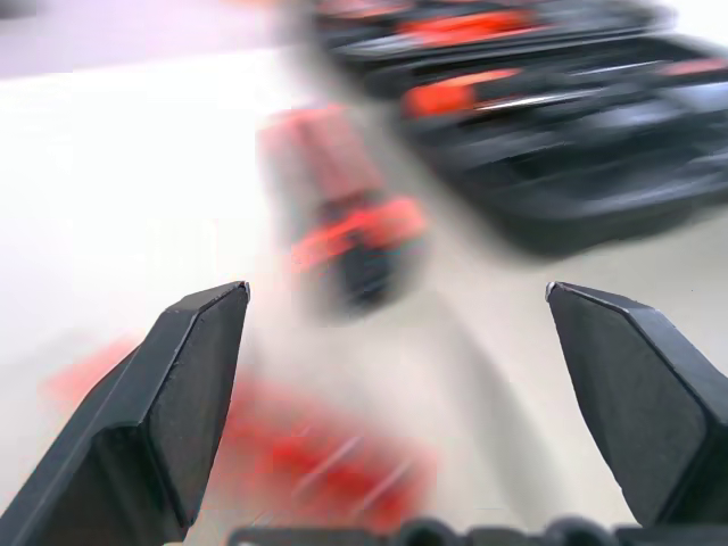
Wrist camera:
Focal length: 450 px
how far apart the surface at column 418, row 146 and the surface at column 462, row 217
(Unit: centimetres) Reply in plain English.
The Euclidean distance from the surface at column 418, row 146 to the surface at column 462, row 217 measures 4.4 cm.
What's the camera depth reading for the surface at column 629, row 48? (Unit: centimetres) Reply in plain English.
The z-distance from the camera to the surface at column 629, row 48 is 27.9 cm.
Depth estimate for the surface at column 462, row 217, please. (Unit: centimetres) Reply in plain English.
The surface at column 462, row 217 sits 17.9 cm from the camera.
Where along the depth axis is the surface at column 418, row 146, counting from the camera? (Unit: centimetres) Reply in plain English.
The z-distance from the camera to the surface at column 418, row 146 is 20.2 cm.
